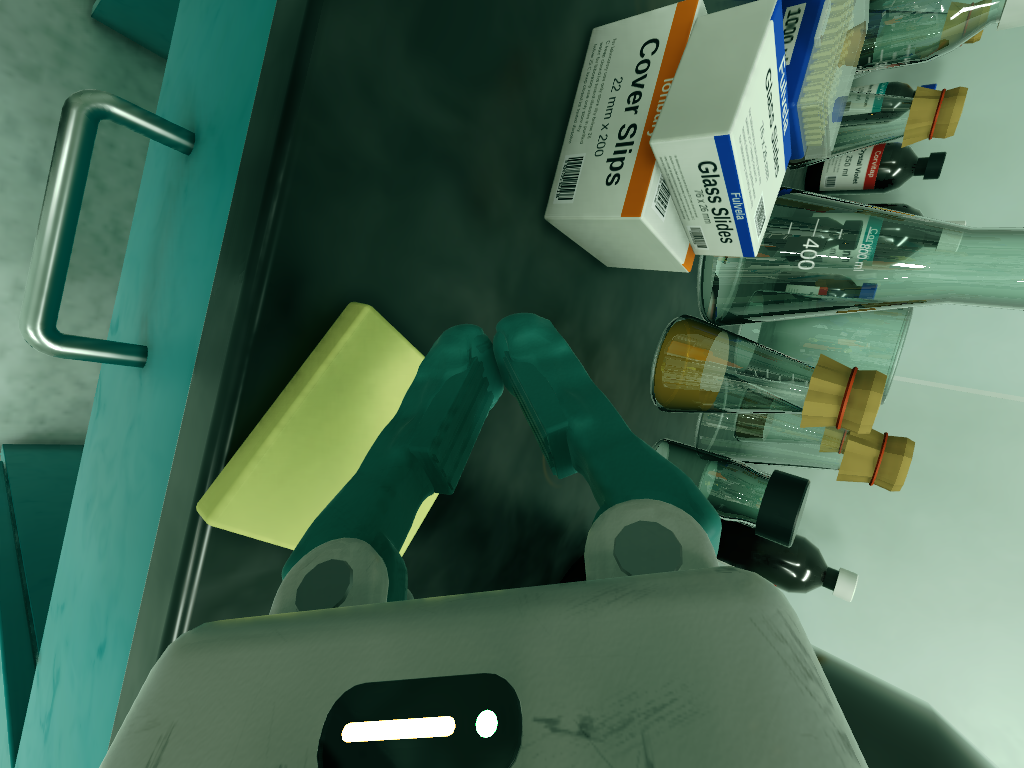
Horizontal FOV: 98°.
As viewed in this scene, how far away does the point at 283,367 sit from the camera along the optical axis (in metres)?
0.133

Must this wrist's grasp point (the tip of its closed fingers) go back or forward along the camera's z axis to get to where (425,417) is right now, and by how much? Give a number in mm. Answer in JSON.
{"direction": "back", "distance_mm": 27}

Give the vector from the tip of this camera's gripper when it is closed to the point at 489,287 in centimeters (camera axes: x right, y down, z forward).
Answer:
(-0.6, -3.2, 7.0)

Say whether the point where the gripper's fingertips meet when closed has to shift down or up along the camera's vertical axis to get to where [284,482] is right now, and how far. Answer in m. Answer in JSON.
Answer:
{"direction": "down", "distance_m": 0.038}

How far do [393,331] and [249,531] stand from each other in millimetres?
71

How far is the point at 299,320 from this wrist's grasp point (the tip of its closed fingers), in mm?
62

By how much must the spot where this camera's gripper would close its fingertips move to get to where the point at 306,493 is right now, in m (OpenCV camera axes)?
(-0.059, 0.043, 0.012)

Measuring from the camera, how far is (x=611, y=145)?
191 mm

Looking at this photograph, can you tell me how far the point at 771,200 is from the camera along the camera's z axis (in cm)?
20.8

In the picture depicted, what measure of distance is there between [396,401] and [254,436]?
44 millimetres

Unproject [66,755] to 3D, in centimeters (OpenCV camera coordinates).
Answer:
(-19.8, 16.5, 19.7)

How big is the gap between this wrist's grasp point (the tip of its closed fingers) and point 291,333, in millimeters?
63

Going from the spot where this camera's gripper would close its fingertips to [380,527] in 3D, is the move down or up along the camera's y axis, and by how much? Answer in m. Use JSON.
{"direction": "down", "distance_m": 0.036}

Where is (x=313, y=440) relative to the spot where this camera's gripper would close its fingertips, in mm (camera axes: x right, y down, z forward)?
(-56, 26, 10)

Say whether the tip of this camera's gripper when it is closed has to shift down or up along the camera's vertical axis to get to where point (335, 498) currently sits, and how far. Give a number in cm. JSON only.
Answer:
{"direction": "down", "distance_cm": 3.2}

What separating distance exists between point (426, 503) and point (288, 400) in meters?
0.071

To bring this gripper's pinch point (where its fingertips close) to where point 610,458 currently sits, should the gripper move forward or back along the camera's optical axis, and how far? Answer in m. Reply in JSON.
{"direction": "back", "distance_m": 0.044}

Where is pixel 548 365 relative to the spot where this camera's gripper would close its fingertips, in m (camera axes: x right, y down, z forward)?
(0.012, 0.005, -0.023)

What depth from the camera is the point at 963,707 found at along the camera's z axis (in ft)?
1.781

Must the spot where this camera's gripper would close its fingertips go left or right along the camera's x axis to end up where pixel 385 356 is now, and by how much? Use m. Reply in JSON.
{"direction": "left", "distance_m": 0.038}
